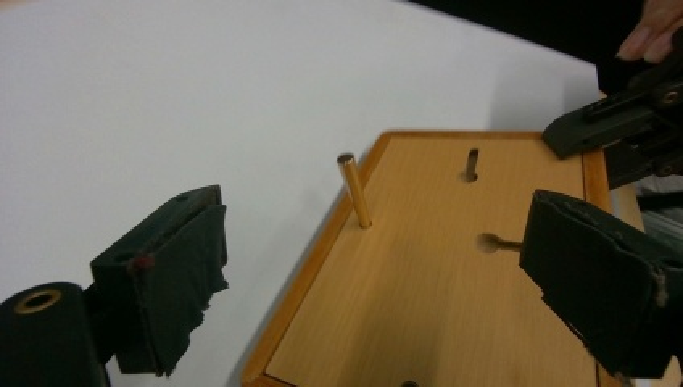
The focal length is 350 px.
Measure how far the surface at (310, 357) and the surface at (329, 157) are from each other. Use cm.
13.2 cm
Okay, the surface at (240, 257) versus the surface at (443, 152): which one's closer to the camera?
The surface at (240, 257)
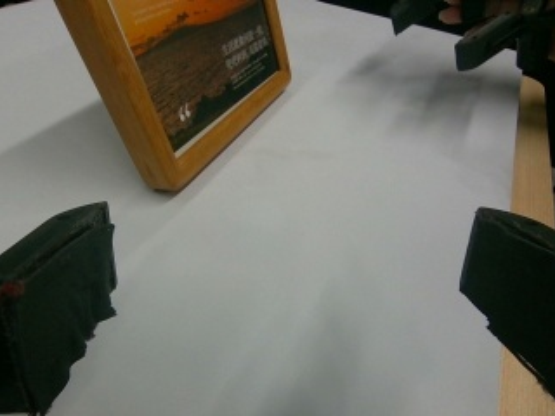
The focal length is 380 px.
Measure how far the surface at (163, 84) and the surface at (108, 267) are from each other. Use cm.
13.8 cm
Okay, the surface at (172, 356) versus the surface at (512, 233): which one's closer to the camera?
The surface at (512, 233)
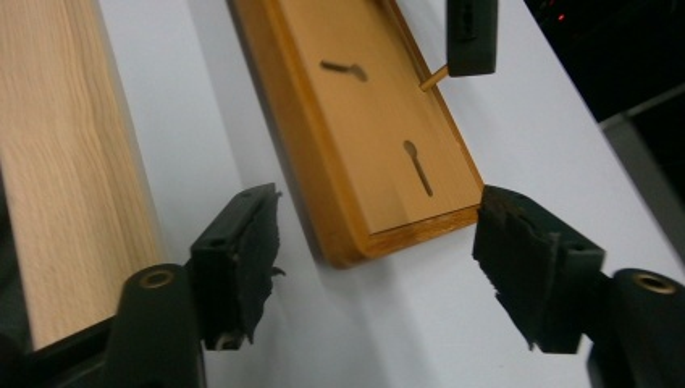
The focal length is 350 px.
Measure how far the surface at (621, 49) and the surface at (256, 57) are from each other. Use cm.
181.9 cm
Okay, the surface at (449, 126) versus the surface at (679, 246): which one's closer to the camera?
The surface at (449, 126)
